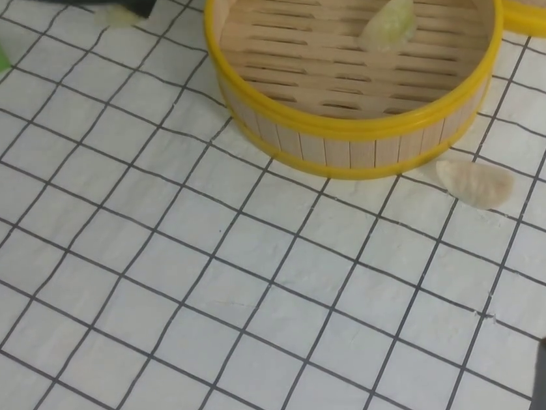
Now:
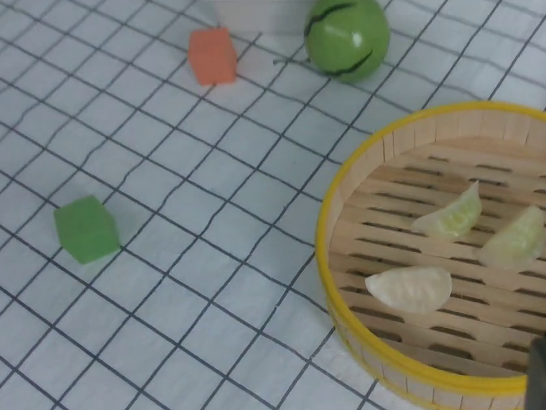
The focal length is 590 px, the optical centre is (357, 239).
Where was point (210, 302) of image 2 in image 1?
[106, 104]
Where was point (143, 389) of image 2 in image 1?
[50, 182]
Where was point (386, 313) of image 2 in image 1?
[280, 95]
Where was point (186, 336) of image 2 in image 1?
[87, 135]
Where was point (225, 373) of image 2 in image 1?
[130, 162]
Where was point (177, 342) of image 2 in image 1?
[79, 141]
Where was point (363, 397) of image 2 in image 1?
[263, 169]
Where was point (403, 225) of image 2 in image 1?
[290, 24]
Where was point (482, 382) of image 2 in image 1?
[361, 119]
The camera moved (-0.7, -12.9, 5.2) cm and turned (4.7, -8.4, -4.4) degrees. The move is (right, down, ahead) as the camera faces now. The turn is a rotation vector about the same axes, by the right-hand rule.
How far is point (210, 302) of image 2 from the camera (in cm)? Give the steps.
Same point in image 1: (106, 104)
Lens distortion: small
Corrected for the turn = (106, 104) rotated by (-4.7, 8.4, 4.4) degrees = (214, 145)
Shift in y = 145 - 302 = -157 px
Pixels from centre = 145 - 239 = -94 px
Depth = (focal length * move down - pixels from centre * move ahead) / shift = (590 * (-12.9) - (-94) * 5.2) / (-157) = (-7611 - (-488.8)) / (-157) = -7122.2 / (-157) = 45.4 cm
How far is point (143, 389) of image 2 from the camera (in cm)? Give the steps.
Same point in image 1: (50, 182)
Lens distortion: small
Corrected for the turn = (50, 182) rotated by (-4.7, 8.4, 4.4) degrees = (157, 214)
Shift in y = 214 - 389 = -175 px
Pixels from centre = 214 - 239 = -25 px
Depth = (focal length * move down - pixels from centre * move ahead) / shift = (590 * (-12.9) - (-25) * 5.2) / (-175) = (-7611 - (-130)) / (-175) = -7481 / (-175) = 42.7 cm
